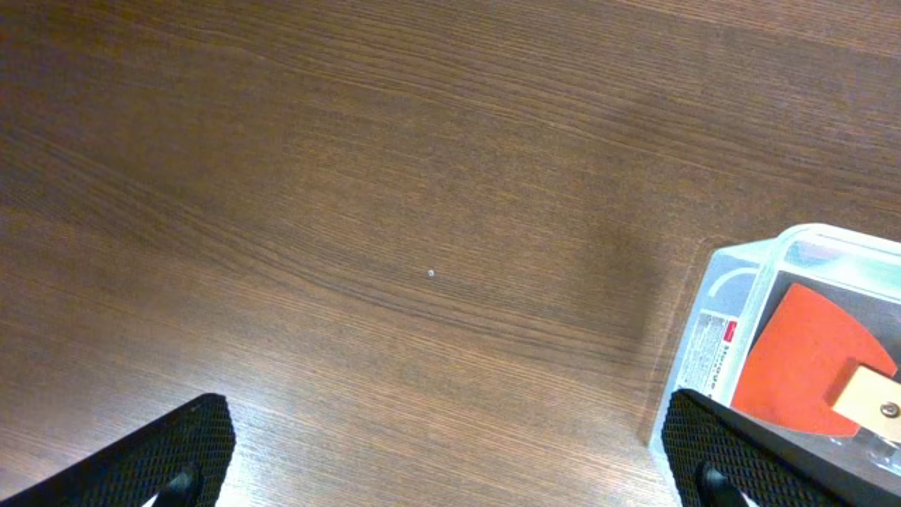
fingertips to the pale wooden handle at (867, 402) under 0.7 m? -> yep
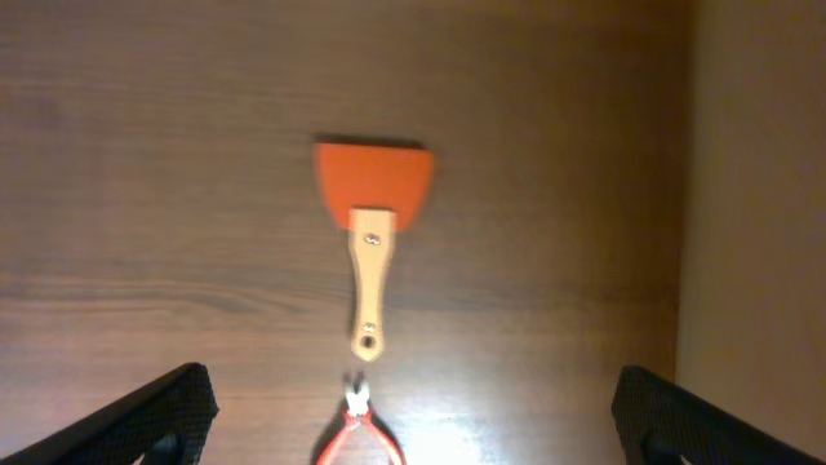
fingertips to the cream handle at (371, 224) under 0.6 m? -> yep
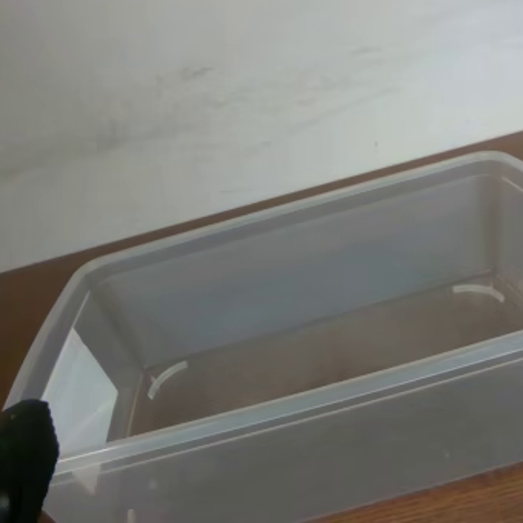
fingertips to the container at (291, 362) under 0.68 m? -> yep
